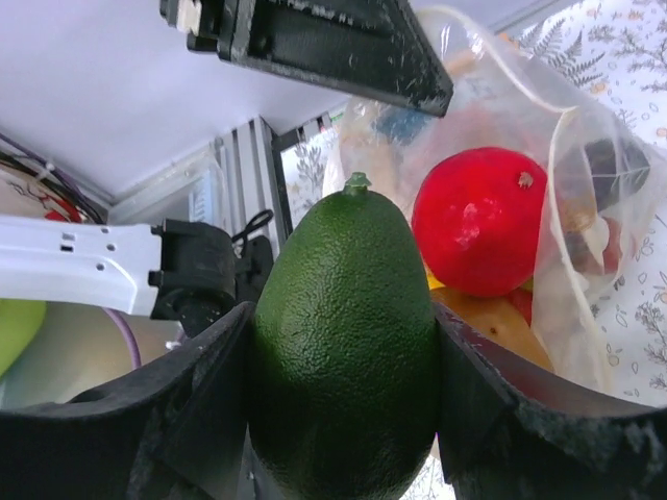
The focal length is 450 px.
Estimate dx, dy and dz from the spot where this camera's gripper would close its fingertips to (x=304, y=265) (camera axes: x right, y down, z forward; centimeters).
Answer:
(-1.0, -1.6, -3.8)

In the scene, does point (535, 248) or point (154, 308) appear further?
point (154, 308)

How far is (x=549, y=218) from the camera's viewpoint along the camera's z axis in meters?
0.181

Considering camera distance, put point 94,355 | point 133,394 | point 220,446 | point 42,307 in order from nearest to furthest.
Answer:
1. point 133,394
2. point 220,446
3. point 94,355
4. point 42,307

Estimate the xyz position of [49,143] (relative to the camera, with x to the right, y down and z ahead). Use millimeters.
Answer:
(-393, -148, 629)

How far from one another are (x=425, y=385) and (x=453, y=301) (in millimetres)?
130

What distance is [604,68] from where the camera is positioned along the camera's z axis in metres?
0.441

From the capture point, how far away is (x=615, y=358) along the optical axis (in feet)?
1.078

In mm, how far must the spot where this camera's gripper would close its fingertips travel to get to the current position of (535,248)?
110

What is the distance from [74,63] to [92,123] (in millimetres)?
91

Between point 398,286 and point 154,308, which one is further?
point 154,308

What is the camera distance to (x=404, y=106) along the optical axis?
17.4cm

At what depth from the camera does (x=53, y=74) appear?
0.552m

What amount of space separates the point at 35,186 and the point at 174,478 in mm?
675

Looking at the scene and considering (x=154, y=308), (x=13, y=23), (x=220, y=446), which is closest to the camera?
(x=220, y=446)

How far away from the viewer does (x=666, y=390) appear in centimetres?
30.7

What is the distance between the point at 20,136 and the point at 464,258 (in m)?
0.645

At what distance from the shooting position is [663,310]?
328mm

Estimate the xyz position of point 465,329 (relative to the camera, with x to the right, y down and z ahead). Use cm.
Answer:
(3.3, 2.0, 11.2)

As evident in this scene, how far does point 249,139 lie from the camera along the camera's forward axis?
0.641m

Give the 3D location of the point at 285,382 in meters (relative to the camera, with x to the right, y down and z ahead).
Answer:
(-0.011, 0.031, 0.105)

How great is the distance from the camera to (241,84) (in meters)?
0.611

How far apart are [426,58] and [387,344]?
0.114 meters

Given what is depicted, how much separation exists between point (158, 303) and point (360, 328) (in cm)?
30.3

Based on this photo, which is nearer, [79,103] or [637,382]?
[637,382]

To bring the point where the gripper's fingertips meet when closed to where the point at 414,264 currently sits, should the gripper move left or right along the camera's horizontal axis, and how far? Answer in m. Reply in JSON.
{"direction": "right", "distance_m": 0.018}

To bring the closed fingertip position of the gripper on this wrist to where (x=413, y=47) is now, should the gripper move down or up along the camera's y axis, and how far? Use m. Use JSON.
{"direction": "up", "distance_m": 0.094}
